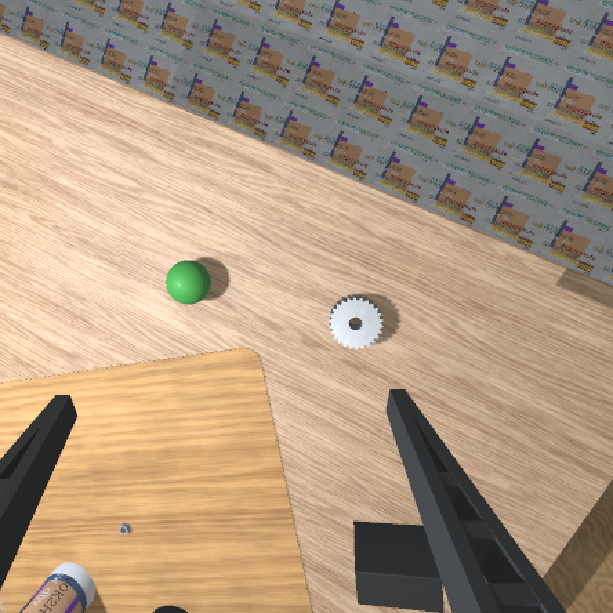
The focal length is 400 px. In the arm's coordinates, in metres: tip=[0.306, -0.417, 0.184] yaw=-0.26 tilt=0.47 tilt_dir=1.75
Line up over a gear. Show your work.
Gear: pixel (355, 330)
Going straight down, the gripper lands at: (307, 289)
Offset right in the picture ≈ 0.041 m
Offset up in the picture ≈ -0.030 m
Picture right, in the arm's axes = (cos(yaw), sin(yaw)) = (cos(-0.26), sin(-0.26)) = (0.966, -0.257)
Picture up, in the arm's axes = (-sin(yaw), cos(yaw)) = (0.257, 0.966)
Move = offset right × picture right + offset up × picture up = 0.041 × (0.966, -0.257) + (-0.030) × (0.257, 0.966) = (0.032, -0.040) m
Target = tip + move = (0.306, -0.417) + (0.032, -0.040) = (0.338, -0.457) m
Length of the move = √(0.032² + (-0.040)²) = 0.051 m
Lined up already (within 0.02 m)? 0.051 ≥ 0.02, so no
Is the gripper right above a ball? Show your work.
Ball: pixel (188, 282)
Going straight down, the gripper lands at: (307, 289)
Offset right in the picture ≈ -0.097 m
Offset up in the picture ≈ 0.010 m
Picture right, in the arm's axes = (cos(yaw), sin(yaw)) = (cos(-0.26), sin(-0.26)) = (0.966, -0.257)
Picture up, in the arm's axes = (-sin(yaw), cos(yaw)) = (0.257, 0.966)
Move = offset right × picture right + offset up × picture up = -0.097 × (0.966, -0.257) + 0.010 × (0.257, 0.966) = (-0.091, 0.035) m
Target = tip + move = (0.306, -0.417) + (-0.091, 0.035) = (0.215, -0.382) m
Length of the move = √((-0.091)² + 0.035²) = 0.097 m
Lined up (within 0.02 m)? 0.097 ≥ 0.02, so no
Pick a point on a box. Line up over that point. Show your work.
Box: pixel (396, 568)
Going straight down, the gripper lands at: (307, 289)
Offset right in the picture ≈ 0.073 m
Offset up in the picture ≈ -0.212 m
Picture right, in the arm's axes = (cos(yaw), sin(yaw)) = (cos(-0.26), sin(-0.26)) = (0.966, -0.257)
Picture up, in the arm's axes = (-sin(yaw), cos(yaw)) = (0.257, 0.966)
Move = offset right × picture right + offset up × picture up = 0.073 × (0.966, -0.257) + (-0.212) × (0.257, 0.966) = (0.016, -0.224) m
Target = tip + move = (0.306, -0.417) + (0.016, -0.224) = (0.322, -0.641) m
Length of the move = √(0.016² + (-0.224)²) = 0.225 m
Lined up already (within 0.02 m)? 0.225 ≥ 0.02, so no
